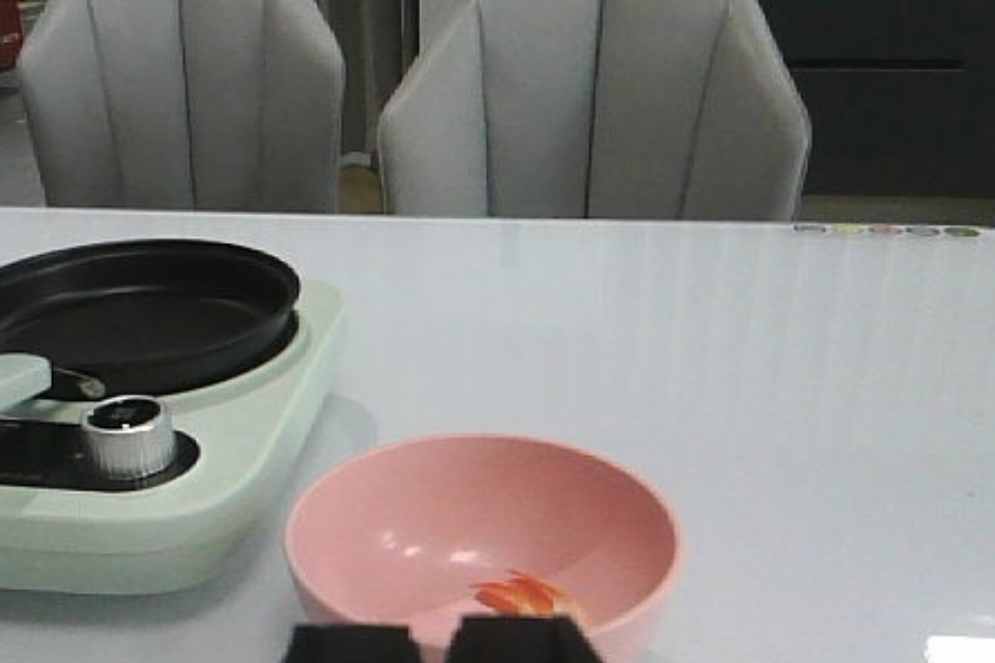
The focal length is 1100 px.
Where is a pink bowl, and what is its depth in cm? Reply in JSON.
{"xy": [418, 519], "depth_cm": 42.1}
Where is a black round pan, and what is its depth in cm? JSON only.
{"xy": [159, 315], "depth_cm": 55.8}
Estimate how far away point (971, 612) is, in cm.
41.9
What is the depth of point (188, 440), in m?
0.421
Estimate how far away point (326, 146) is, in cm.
168.2
